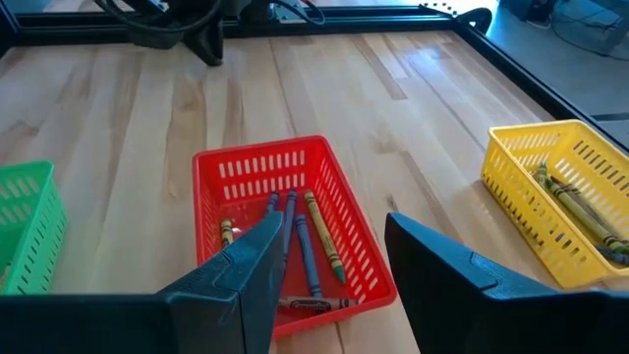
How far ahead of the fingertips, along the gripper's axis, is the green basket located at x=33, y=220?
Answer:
about 93 mm
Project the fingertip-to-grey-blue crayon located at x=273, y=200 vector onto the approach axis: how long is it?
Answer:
about 170 mm
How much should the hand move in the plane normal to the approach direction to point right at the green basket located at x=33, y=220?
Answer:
left 198 mm / down 47 mm
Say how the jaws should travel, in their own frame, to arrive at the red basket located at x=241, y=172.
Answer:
left 73 mm / down 38 mm / forward 166 mm
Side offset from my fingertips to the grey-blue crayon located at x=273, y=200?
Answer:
left 46 mm
